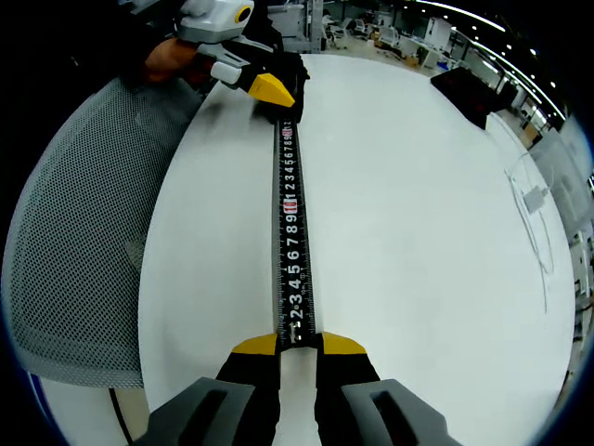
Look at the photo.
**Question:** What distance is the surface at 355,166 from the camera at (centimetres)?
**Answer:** 18.4 cm, roughly.

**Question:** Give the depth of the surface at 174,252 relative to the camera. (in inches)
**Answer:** The camera is 5.9 in from the surface at 174,252.

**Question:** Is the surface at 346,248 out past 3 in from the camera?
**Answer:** Yes.

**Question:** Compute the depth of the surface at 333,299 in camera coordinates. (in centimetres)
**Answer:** The surface at 333,299 sits about 13.7 cm away.

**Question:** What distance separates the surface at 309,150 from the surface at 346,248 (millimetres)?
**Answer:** approx 111 mm

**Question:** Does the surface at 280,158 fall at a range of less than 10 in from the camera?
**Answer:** Yes.

